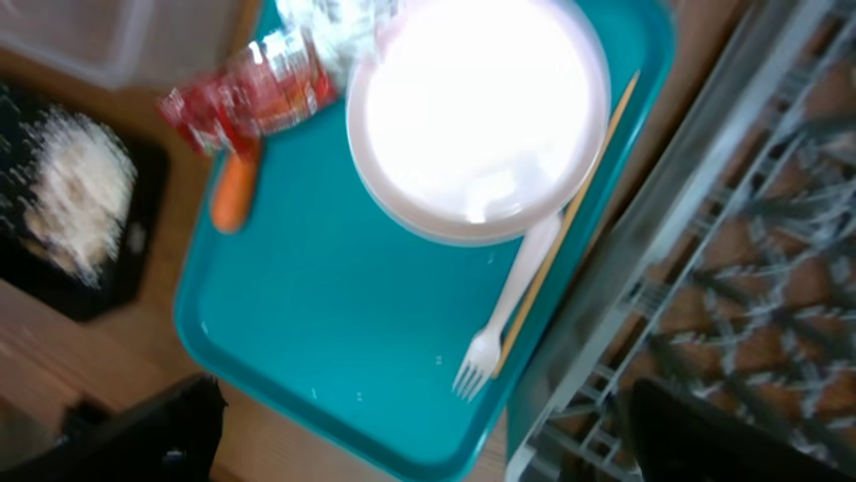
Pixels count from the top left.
Q: As the frame is displayed, does the red wrapper sit down or up from the teal tray seen at x=335, y=308?
1: up
2: down
A: 1
Q: What lateral direction in this image must the red wrapper travel to become aligned with the gripper?
1: right
2: left
A: 1
Q: What camera-frame translation would place the carrot seen at x=236, y=185 exactly where the teal tray seen at x=335, y=308 is (left/right, up/down, forward/back)?
1: left: 7.8 cm / up: 10.3 cm / forward: 1.4 cm
2: right: 7.8 cm / down: 10.3 cm / forward: 1.4 cm
3: right: 7.8 cm / up: 10.3 cm / forward: 1.4 cm
4: left: 7.8 cm / down: 10.3 cm / forward: 1.4 cm
A: 2
